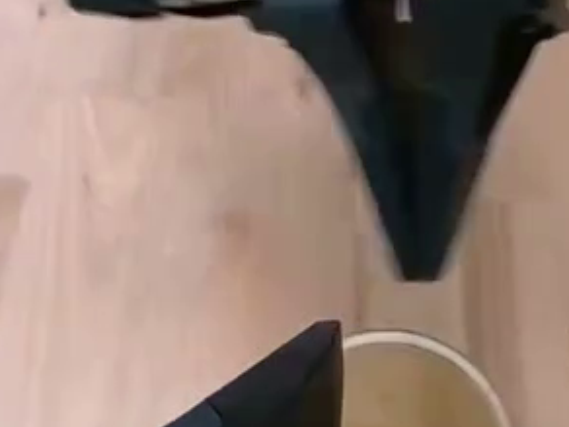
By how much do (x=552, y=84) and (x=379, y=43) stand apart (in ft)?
0.692

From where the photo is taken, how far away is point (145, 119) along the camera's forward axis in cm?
30.6

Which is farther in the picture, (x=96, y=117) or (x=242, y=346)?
(x=96, y=117)

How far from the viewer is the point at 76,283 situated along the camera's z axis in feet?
0.881

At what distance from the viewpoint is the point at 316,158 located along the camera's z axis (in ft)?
0.980

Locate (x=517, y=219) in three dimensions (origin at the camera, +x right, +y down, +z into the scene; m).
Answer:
(0.110, 0.002, 0.285)

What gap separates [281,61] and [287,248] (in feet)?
0.338

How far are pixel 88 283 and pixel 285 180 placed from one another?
0.092m

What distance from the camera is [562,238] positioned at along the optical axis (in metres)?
0.281

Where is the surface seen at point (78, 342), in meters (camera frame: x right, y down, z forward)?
(-0.077, 0.050, 0.257)

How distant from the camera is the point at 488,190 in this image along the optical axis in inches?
11.54

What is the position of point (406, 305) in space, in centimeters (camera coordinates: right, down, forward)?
(5.2, 3.9, 26.5)

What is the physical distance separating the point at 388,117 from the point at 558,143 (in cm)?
18.9

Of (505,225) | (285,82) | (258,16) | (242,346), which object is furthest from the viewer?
(285,82)

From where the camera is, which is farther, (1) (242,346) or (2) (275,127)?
(2) (275,127)

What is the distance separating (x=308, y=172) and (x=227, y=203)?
40mm

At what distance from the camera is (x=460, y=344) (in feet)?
0.841

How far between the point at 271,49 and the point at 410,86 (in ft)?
0.581

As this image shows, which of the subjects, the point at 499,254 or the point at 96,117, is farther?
the point at 96,117

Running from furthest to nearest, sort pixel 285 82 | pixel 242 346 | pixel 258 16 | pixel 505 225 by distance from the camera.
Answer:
pixel 285 82 → pixel 505 225 → pixel 242 346 → pixel 258 16

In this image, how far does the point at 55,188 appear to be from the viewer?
28.9 cm

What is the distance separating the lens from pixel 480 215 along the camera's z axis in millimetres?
286

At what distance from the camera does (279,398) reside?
76 mm
